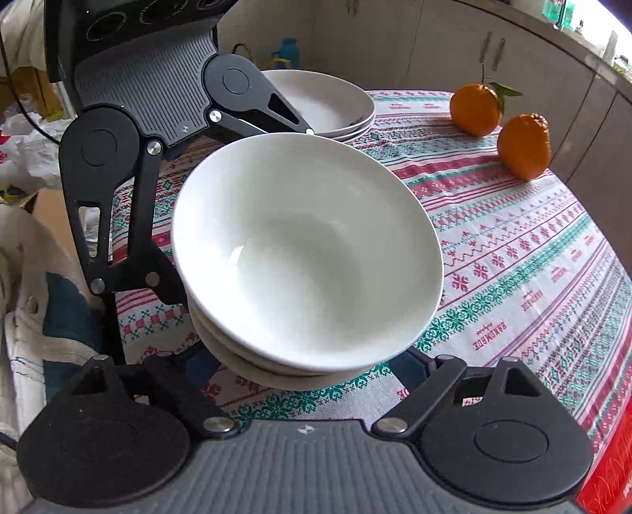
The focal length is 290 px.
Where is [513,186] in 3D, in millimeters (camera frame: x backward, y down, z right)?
(-296, -108, 265)

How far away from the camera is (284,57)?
1.36 m

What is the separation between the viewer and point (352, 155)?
132mm

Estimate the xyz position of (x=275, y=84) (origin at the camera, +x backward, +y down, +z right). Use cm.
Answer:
(-32.4, -24.1, -4.0)

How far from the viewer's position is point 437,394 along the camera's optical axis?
6.9cm

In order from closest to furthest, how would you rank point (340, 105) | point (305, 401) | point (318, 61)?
point (305, 401), point (340, 105), point (318, 61)

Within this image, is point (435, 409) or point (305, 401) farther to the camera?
point (305, 401)

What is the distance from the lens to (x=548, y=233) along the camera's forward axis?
0.846ft

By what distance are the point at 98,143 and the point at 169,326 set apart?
0.12 m

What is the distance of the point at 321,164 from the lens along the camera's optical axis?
5.25 inches

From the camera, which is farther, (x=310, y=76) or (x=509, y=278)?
(x=310, y=76)

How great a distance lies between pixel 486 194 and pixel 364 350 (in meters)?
0.28

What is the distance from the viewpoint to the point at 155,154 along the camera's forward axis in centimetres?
12.0

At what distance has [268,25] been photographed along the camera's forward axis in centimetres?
128.3

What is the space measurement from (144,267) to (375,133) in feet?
0.99

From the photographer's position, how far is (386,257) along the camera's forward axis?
0.13 metres

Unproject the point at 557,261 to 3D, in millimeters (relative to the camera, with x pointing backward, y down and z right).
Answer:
(-236, -11, 276)

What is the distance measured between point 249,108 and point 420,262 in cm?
12.5

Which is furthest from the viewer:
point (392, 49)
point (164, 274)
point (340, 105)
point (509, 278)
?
point (392, 49)

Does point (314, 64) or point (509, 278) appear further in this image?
point (314, 64)

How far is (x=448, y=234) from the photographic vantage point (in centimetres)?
23.9

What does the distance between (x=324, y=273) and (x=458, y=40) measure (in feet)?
3.96

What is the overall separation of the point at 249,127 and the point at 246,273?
3.42 inches
